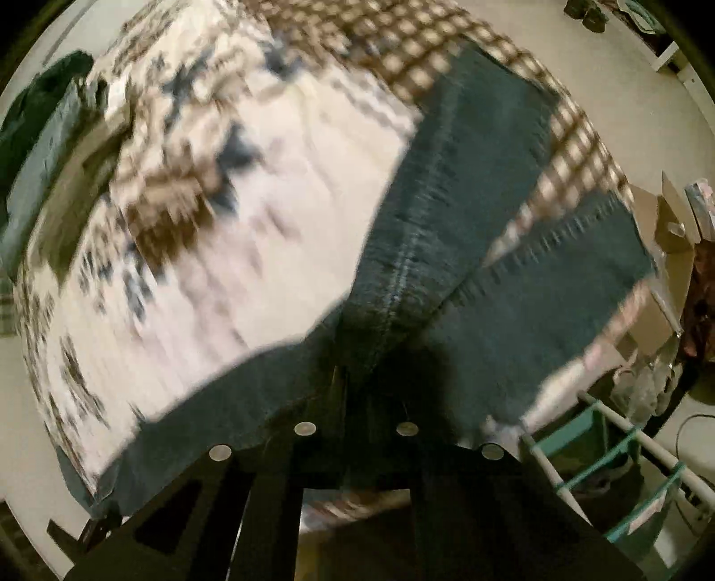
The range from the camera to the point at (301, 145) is 203 mm.
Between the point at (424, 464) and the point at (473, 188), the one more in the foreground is the point at (424, 464).
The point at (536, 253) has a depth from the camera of 189 mm.
